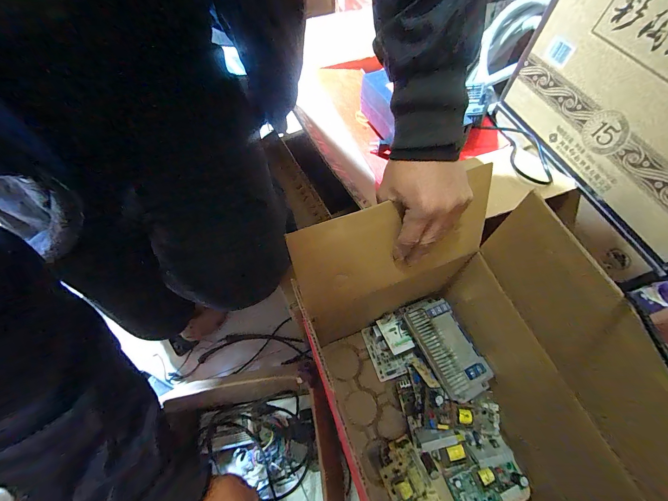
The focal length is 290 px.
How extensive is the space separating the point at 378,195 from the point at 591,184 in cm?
36.2

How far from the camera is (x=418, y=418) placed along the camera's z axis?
0.501m

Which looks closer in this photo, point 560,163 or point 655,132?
point 655,132

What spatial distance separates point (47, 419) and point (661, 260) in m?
0.698

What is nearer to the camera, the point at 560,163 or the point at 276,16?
the point at 276,16

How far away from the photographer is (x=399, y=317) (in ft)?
1.842

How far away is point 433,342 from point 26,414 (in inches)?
19.59

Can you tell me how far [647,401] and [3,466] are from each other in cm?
53.8

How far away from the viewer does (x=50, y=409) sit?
237 mm

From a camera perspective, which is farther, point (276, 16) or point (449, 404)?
point (449, 404)

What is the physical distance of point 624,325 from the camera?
0.259m

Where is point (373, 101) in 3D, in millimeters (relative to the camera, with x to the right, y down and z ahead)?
(72, -270, 517)

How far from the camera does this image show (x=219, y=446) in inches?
19.23

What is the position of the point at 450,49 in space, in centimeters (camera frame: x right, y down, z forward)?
(10.3, -17.9, 25.4)

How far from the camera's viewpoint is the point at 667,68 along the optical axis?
1.076 feet

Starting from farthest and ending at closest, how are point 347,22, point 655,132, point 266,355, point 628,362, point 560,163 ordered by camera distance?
point 347,22 > point 266,355 > point 560,163 > point 655,132 > point 628,362

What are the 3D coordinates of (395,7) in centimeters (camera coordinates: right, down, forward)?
(5.5, -21.7, 25.4)

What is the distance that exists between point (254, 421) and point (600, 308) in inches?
20.83

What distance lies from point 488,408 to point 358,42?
983 millimetres

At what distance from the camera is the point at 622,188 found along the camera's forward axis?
40.4 cm

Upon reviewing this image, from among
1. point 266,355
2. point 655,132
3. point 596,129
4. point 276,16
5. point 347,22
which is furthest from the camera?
point 347,22

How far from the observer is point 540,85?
470 millimetres

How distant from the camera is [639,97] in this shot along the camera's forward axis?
0.358m
